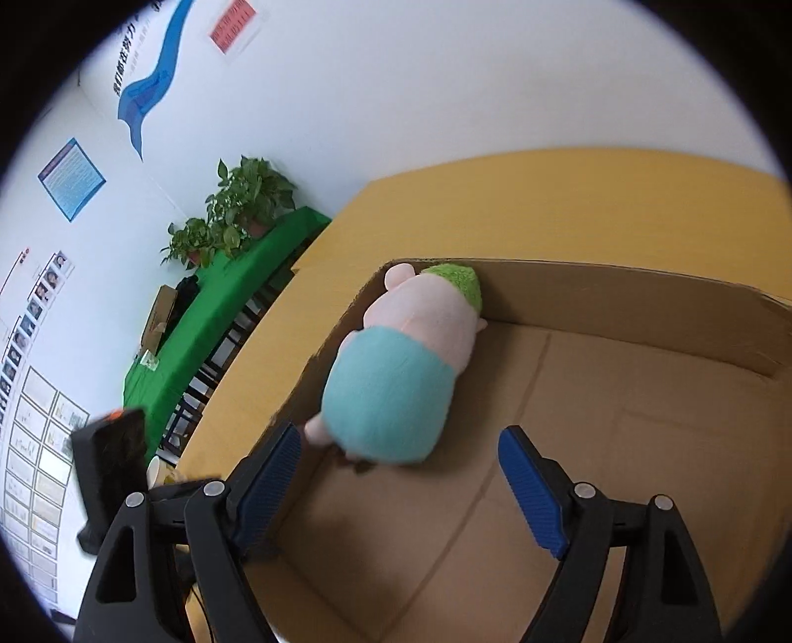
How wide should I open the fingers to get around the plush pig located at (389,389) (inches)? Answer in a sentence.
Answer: The true width of the plush pig located at (389,389) is 3.8 in.
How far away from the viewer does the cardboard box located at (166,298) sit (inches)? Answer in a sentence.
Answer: The camera is separated from the cardboard box located at (166,298) by 41.3 in.
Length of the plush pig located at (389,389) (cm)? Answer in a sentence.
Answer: Physically, the plush pig located at (389,389) is about 17.6 cm in length.
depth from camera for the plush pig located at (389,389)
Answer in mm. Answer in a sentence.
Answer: In this image, the depth of the plush pig located at (389,389) is roughly 224 mm.
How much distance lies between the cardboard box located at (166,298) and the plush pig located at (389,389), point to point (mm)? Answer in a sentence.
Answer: The direct distance between the cardboard box located at (166,298) and the plush pig located at (389,389) works out to 1318 mm.
